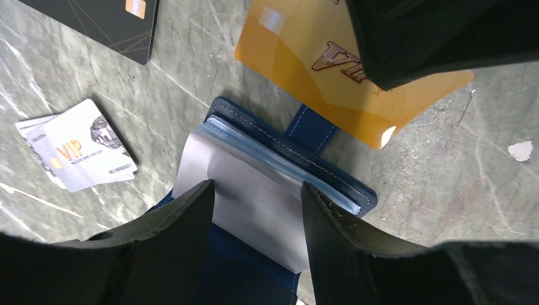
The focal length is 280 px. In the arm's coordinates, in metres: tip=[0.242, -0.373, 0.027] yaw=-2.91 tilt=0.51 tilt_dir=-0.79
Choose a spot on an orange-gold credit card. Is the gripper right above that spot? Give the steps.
Orange-gold credit card: at (296, 47)
Going straight down, the gripper lands at: (257, 186)
Gap right in the image ≈ 0.017 m
Gap up in the image ≈ 0.071 m
Image right, in the arm's axes = (cos(yaw), sin(yaw)) = (cos(-2.91), sin(-2.91)) = (-0.973, -0.230)
Image up, in the arm's axes = (-sin(yaw), cos(yaw)) = (0.230, -0.973)
Move = gap right × image right + gap up × image up = 0.017 × (-0.973, -0.230) + 0.071 × (0.230, -0.973) = (0.000, -0.073) m
Target = tip + move = (0.242, -0.373) + (0.000, -0.073) = (0.242, -0.446) m
Distance to move = √(0.000² + (-0.073)²) = 0.073 m
Lined up (within 0.02 m)? 0.073 ≥ 0.02, so no
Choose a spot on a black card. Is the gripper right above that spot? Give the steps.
Black card: at (115, 21)
Going straight down, the gripper lands at: (257, 186)
Gap right in the image ≈ -0.081 m
Gap up in the image ≈ 0.081 m
Image right, in the arm's axes = (cos(yaw), sin(yaw)) = (cos(-2.91), sin(-2.91)) = (-0.973, -0.230)
Image up, in the arm's axes = (-sin(yaw), cos(yaw)) = (0.230, -0.973)
Move = gap right × image right + gap up × image up = -0.081 × (-0.973, -0.230) + 0.081 × (0.230, -0.973) = (0.097, -0.060) m
Target = tip + move = (0.242, -0.373) + (0.097, -0.060) = (0.339, -0.433) m
Distance to move = √(0.097² + (-0.060)²) = 0.114 m
Lined up (within 0.02 m)? 0.114 ≥ 0.02, so no
